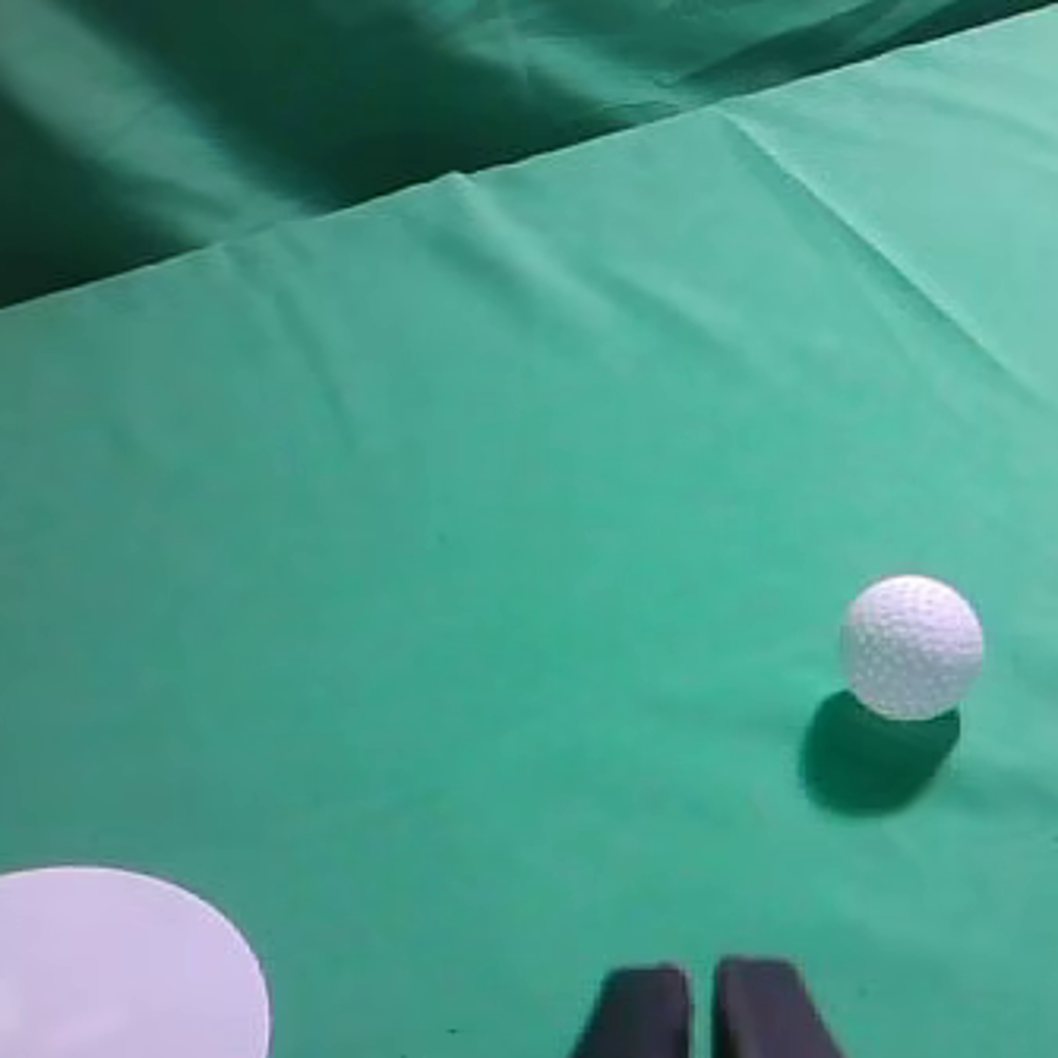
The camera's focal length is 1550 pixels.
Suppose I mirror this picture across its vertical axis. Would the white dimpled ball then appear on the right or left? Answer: left
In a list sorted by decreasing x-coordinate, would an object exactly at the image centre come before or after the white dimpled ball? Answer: after
